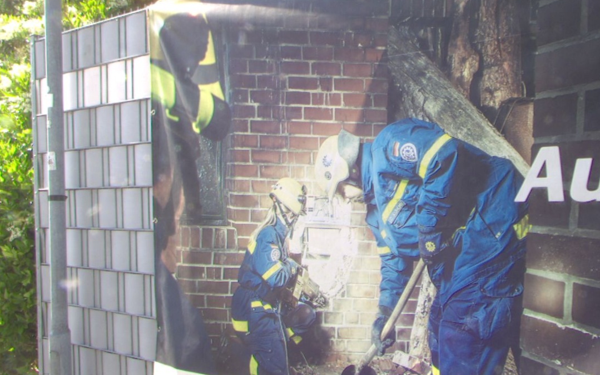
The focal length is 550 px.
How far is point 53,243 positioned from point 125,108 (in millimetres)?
757

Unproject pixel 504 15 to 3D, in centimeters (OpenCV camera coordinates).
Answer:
(63, -51, 164)

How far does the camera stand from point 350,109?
6.52 feet

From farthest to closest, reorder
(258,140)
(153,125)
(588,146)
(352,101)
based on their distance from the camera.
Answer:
(153,125) > (258,140) > (352,101) > (588,146)

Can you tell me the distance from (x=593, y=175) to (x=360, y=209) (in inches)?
31.5

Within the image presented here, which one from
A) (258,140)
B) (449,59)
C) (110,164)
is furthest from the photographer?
(110,164)

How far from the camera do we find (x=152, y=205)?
2642mm

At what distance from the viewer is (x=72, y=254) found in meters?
2.98

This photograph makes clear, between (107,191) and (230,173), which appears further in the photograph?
(107,191)

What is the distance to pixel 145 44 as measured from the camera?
2661mm

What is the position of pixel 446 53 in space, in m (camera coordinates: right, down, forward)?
(0.47, -0.42, 1.74)

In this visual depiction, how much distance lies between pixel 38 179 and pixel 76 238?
2.25 feet

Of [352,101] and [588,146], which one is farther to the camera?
[352,101]

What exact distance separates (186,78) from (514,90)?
1452 millimetres

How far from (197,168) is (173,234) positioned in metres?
0.32

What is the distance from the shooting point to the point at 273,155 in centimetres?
220

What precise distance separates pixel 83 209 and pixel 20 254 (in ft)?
2.43

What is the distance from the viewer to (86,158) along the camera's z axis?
295cm

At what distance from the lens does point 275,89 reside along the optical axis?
7.12 feet

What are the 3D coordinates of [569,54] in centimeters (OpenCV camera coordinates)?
(79, -38, 155)

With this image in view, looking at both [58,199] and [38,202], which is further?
[38,202]

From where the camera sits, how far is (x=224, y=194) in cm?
233

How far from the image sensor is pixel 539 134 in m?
1.51
